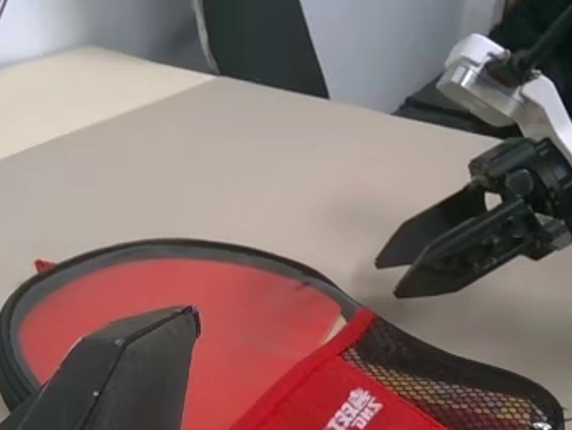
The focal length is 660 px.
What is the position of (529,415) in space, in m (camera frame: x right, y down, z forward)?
(0.112, 0.093, 0.285)

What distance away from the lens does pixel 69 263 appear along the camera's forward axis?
1.329 ft

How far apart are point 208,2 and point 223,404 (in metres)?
0.71

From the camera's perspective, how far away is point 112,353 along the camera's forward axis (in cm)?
7.6

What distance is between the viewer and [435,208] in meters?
0.40

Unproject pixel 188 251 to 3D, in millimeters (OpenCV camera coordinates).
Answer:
(-62, 25, 431)

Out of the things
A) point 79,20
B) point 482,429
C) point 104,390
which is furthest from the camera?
point 79,20

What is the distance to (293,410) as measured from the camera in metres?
0.29

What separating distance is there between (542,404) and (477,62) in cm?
17.4

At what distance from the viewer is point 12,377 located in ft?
1.00

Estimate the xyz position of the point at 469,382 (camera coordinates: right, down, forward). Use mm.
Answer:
(89, 82, 307)

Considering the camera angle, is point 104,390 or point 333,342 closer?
point 104,390

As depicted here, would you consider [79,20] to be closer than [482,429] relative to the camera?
No

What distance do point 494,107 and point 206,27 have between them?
63.7cm

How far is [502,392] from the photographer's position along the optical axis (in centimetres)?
30.0

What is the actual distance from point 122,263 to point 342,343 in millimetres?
155

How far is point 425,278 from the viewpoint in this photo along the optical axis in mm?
353

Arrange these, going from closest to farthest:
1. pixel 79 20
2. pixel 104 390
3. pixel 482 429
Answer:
pixel 104 390
pixel 482 429
pixel 79 20

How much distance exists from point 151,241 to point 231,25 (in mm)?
603

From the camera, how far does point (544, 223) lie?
1.099 feet

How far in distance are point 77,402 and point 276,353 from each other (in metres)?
0.27

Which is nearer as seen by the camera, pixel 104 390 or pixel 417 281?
pixel 104 390

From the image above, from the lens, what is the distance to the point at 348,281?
0.43 m
